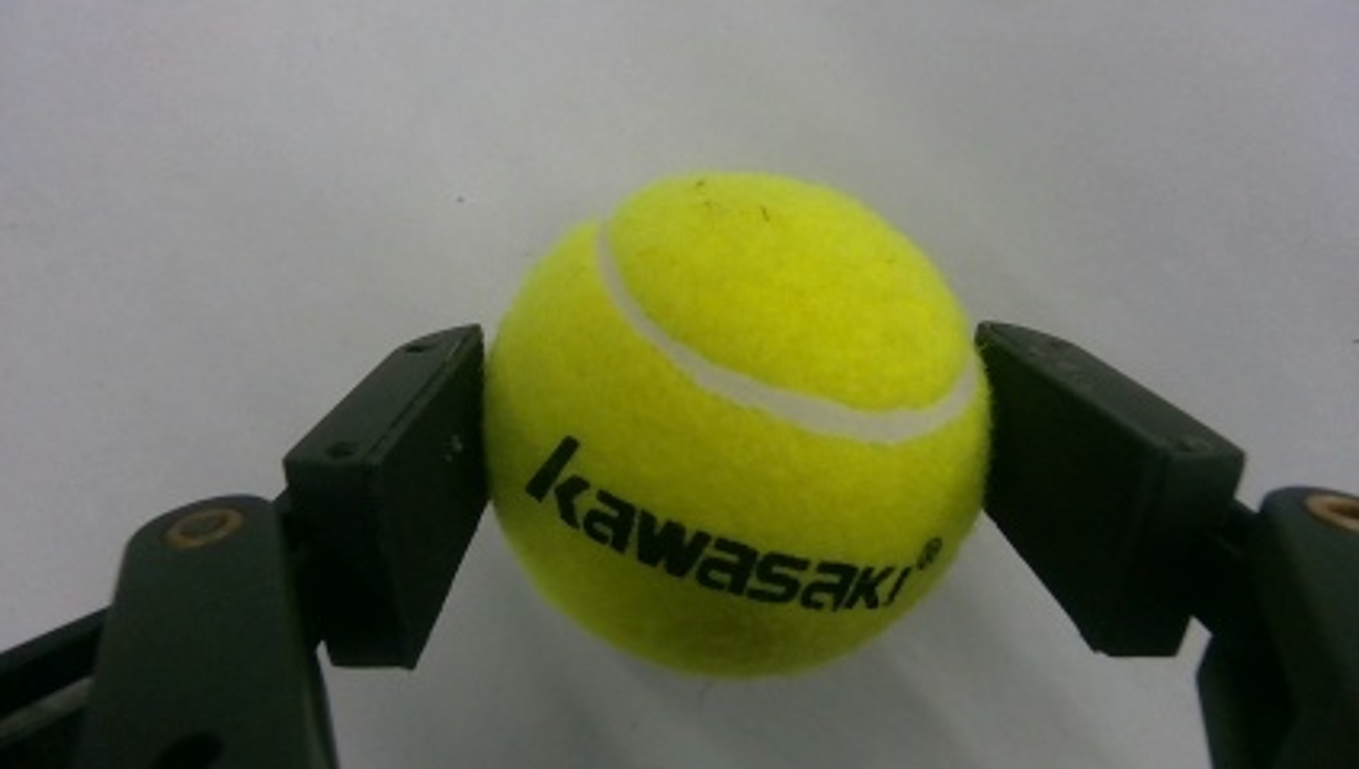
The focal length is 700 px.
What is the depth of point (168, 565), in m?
0.062
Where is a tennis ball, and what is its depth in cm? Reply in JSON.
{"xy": [738, 382], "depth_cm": 6.8}
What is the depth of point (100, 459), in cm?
13.3
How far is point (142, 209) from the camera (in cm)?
13.4
